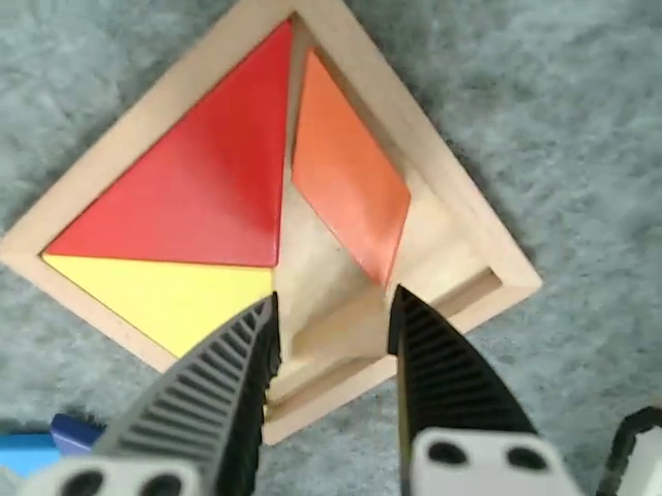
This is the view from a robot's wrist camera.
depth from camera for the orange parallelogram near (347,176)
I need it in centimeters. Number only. 12.2
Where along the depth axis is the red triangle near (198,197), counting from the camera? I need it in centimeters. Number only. 12.4
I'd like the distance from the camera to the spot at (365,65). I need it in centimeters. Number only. 10.5
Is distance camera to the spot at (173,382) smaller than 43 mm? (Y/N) N
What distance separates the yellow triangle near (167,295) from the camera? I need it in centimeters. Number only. 14.5
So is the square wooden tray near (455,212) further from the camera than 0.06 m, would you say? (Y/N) Y
